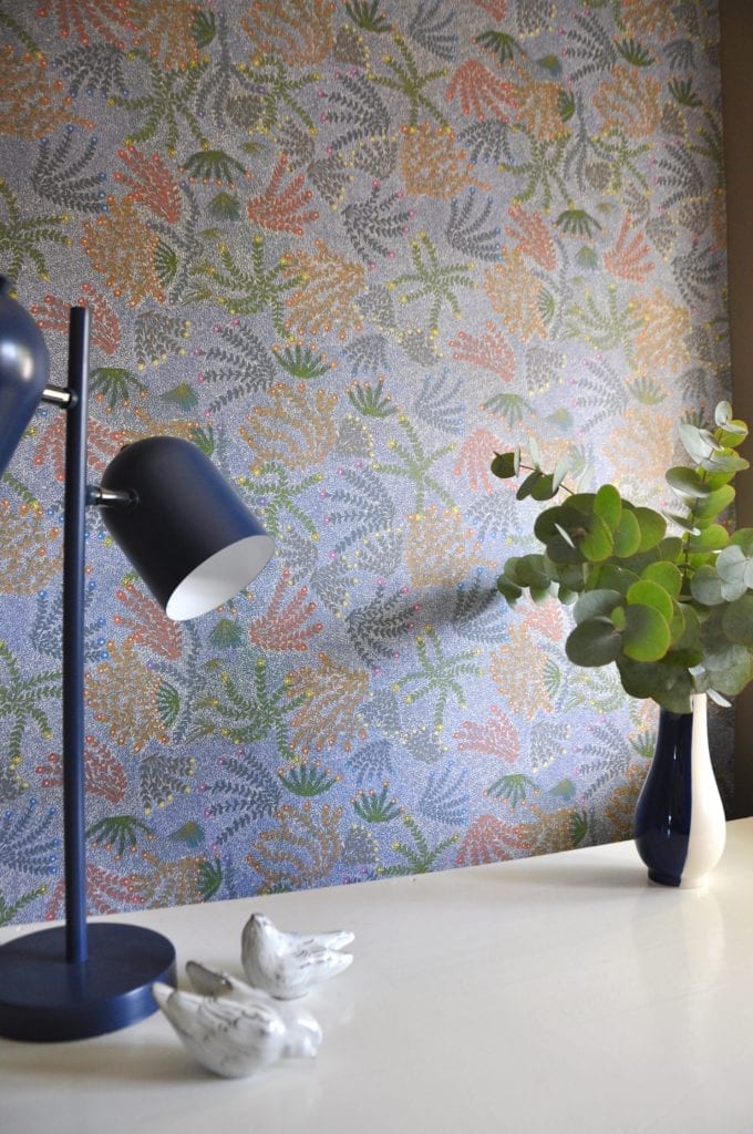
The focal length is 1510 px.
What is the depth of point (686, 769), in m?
1.375
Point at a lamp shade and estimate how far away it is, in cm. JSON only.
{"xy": [184, 525], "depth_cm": 110.9}
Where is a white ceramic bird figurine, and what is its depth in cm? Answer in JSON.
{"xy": [226, 1031], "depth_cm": 104.3}
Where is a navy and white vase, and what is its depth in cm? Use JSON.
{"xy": [680, 802], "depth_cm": 136.4}
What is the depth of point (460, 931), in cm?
128.6
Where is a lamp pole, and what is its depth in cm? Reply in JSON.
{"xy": [76, 643], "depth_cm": 114.6}
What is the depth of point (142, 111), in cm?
135.1
